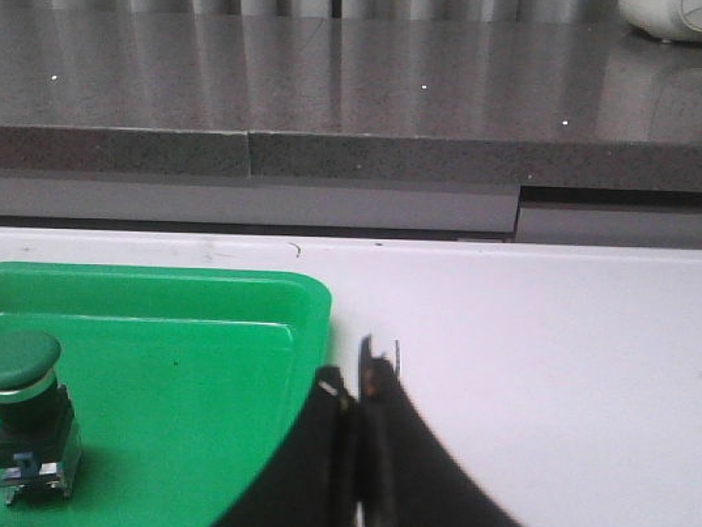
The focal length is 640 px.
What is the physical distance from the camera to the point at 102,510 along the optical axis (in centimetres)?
30.7

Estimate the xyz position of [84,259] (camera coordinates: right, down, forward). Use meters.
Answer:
(-0.214, -0.003, 0.518)

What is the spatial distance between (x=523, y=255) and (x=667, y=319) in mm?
119

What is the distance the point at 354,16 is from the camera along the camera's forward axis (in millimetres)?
1068

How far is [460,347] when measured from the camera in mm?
426

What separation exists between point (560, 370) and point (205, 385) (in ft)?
0.71

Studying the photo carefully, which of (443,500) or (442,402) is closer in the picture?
(443,500)

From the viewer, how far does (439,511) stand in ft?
0.23

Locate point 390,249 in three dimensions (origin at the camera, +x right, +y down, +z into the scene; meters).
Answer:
(0.033, -0.012, 0.540)

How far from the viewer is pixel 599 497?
0.32m

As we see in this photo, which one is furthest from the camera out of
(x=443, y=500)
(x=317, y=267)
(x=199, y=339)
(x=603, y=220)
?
(x=603, y=220)

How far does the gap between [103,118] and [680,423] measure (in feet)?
1.55

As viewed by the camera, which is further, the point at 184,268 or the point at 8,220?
the point at 8,220

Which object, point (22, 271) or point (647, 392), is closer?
point (647, 392)

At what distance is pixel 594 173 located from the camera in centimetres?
50.9

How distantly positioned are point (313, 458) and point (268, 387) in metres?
0.31

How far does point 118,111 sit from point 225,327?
0.24 metres

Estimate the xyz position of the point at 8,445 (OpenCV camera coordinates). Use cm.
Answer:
(-15.3, 8.1, 29.2)

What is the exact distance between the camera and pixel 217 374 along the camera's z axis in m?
0.39

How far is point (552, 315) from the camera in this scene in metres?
0.46

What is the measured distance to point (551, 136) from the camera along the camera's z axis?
1.678ft

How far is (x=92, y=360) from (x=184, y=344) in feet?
0.18

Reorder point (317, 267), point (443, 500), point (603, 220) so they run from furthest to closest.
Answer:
1. point (603, 220)
2. point (317, 267)
3. point (443, 500)
